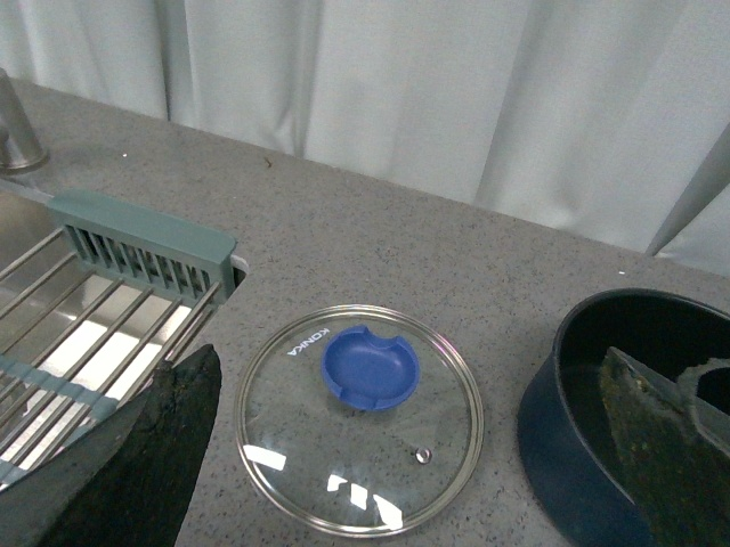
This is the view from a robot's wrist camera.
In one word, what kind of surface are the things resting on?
Countertop
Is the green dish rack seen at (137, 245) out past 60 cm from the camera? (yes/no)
No
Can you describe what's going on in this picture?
A round glass lid lies on a speckled surface, with a dark, open pot to its right and a rack of metal bars to its left. Pale curtains hang along the back, and part of a metal fixture shows at the upper left. Two dark gripper fingers reach in from the lower corners.
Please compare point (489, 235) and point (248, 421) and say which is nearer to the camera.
Point (248, 421) is closer.
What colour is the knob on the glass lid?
The knob is blue.
